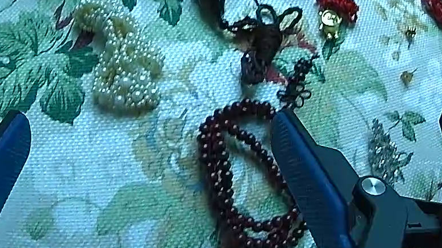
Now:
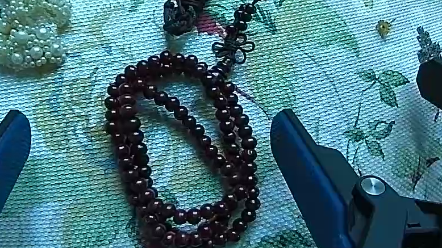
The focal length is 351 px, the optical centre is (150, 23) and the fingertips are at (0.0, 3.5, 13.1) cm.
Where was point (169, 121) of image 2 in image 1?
[245, 153]
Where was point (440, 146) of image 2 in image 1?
out of view
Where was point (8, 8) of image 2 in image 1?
[110, 57]
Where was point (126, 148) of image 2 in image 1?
[216, 175]
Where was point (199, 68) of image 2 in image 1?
[271, 112]
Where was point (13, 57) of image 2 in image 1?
[116, 99]
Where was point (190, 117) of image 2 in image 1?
[263, 149]
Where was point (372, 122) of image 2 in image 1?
[396, 153]
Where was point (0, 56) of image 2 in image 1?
[103, 98]
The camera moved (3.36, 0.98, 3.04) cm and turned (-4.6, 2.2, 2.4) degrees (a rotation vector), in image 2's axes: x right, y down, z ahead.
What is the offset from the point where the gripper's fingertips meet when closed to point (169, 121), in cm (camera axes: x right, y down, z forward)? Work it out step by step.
In image 1: (245, 153)
Lens distortion: too large to triangulate
Depth by eye ~ 12.9 cm
Right of the camera = (x - centre x) * depth / focal length = (169 - 150) * 12.9 / 351 = 0.7 cm
Down from the camera = (y - centre y) * depth / focal length = (121 - 23) * 12.9 / 351 = 3.6 cm
Offset = (right, down, depth) - fingertips = (0.7, 3.6, 12.9) - (0.0, 3.5, 13.1) = (0.7, 0.1, -0.2) cm
Between the fingers? yes
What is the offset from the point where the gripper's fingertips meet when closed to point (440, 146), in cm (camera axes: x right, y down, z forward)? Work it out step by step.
In image 1: out of view, so can't triangulate
Depth by eye ~ 11.8 cm
Right of the camera ~ 14.0 cm
Down from the camera ~ 5.9 cm
Offset = (right, down, depth) - fingertips = (14.0, 5.9, 11.8) - (0.0, 3.5, 13.1) = (14.0, 2.4, -1.3) cm
Between the fingers? no
